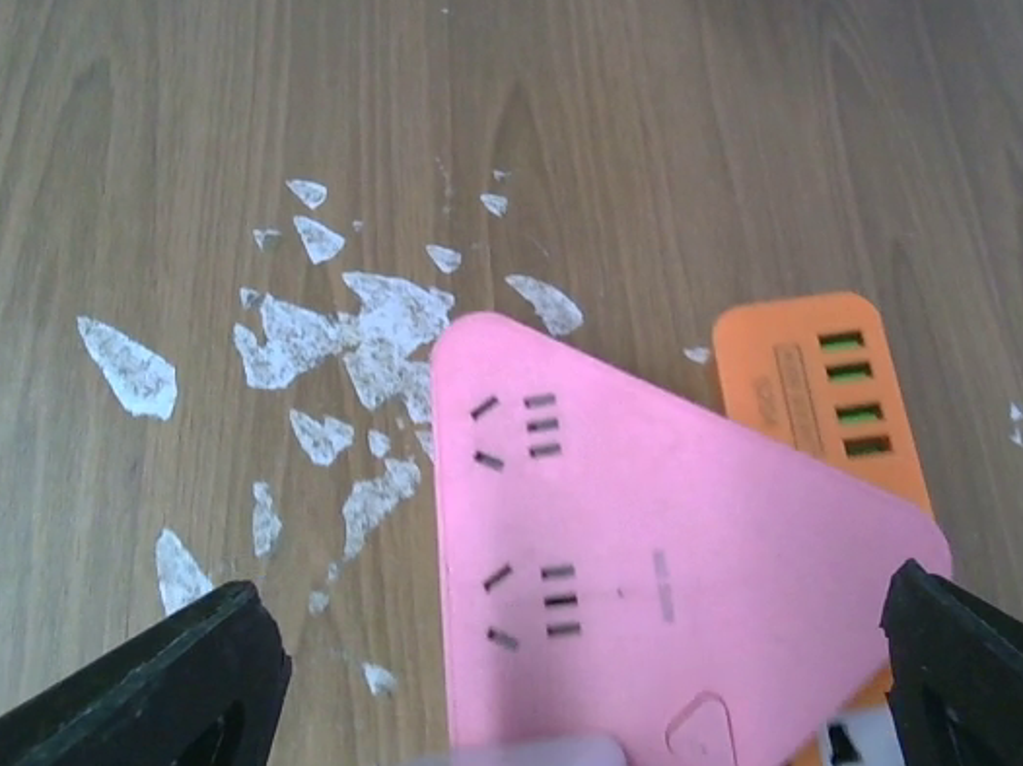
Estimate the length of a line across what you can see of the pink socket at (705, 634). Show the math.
Actual size ≈ 10.1 cm
Opposite edges: (438, 512), (850, 701)
Size in the image = √((850 - 438)² + (701 - 512)²) = 453 px
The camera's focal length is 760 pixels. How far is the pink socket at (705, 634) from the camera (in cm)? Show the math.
Depth = focal length · actual size / size in the image = 760 · 10.1 / 453 = 16.9 cm
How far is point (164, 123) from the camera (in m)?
0.234
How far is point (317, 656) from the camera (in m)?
0.190
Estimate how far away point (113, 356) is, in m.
0.205
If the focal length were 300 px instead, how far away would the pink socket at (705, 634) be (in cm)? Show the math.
Depth = focal length · actual size / size in the image = 300 · 10.1 / 453 = 6.7 cm
